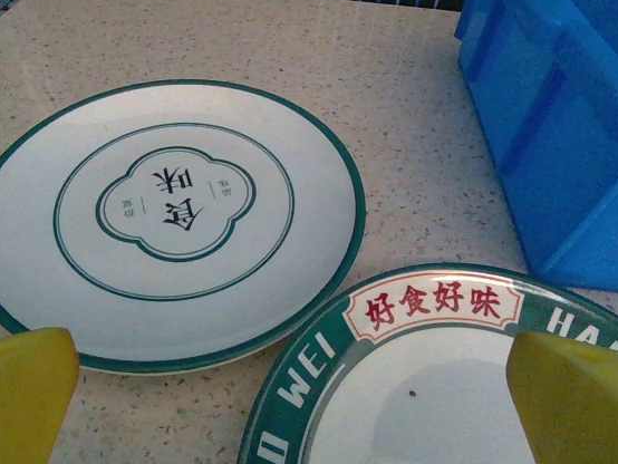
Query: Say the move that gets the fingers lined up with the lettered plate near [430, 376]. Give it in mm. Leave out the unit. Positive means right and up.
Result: [54, -64]
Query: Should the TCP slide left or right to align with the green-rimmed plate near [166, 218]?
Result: left
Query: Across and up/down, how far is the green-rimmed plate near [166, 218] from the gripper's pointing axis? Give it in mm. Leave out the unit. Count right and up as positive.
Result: [-61, -34]
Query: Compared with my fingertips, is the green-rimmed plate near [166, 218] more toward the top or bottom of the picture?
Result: top
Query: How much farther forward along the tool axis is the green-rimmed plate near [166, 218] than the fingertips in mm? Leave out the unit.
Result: 117
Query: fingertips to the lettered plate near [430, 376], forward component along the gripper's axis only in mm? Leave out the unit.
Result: 49
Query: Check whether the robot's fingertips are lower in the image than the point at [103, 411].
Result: no
